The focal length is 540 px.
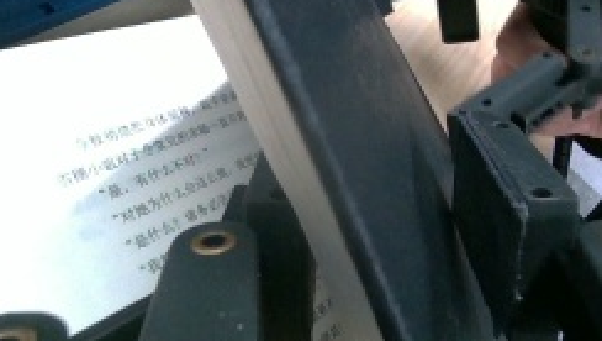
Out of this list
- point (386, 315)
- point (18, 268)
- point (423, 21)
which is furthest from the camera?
point (423, 21)

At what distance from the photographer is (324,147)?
64mm

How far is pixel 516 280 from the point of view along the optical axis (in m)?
0.07

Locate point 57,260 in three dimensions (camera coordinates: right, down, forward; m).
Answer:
(-0.051, 0.019, 0.119)

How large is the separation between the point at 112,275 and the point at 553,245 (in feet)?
0.32

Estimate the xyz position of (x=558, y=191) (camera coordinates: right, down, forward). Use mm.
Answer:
(34, 3, 70)

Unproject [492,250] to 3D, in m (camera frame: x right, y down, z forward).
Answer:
(0.029, 0.012, 0.079)

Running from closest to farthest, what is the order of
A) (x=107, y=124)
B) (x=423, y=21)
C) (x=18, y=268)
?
(x=18, y=268) → (x=107, y=124) → (x=423, y=21)

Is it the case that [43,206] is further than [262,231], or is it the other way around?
[43,206]

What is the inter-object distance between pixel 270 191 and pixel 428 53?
0.25 metres

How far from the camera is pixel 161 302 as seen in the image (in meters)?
0.06

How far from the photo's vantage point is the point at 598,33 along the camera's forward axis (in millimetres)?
165

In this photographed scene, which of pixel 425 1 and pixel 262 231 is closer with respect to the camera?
pixel 262 231

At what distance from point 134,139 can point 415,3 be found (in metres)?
0.23

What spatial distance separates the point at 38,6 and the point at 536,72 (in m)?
0.16

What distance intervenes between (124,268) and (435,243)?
77 mm

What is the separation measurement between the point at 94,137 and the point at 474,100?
10.5cm

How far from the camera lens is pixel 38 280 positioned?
0.11 metres

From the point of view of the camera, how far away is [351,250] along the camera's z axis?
63mm

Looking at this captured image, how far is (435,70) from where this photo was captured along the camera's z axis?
0.30m

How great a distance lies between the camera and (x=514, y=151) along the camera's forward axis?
83 millimetres

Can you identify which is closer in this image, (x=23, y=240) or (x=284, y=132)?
(x=284, y=132)

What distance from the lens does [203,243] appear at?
0.243ft
